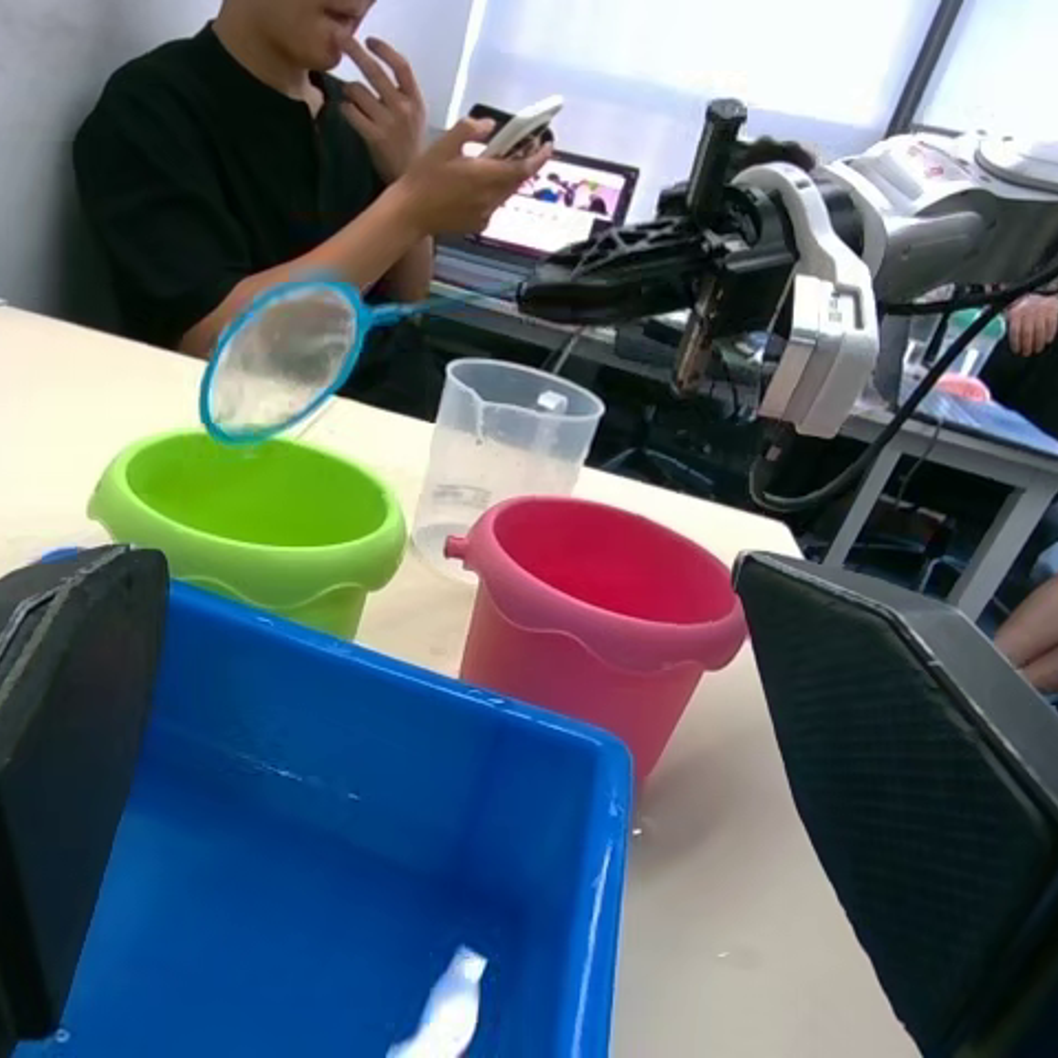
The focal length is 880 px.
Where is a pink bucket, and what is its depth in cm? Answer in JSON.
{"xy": [602, 616], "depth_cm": 31.6}
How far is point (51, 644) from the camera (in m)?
0.070
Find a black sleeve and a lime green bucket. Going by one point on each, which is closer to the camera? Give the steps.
Black sleeve: at (148, 181), depth ≈ 87.3 cm
Lime green bucket: at (281, 527), depth ≈ 42.6 cm
Depths: 42.6 < 87.3
Answer: lime green bucket
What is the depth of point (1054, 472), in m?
1.198
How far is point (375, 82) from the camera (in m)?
1.000
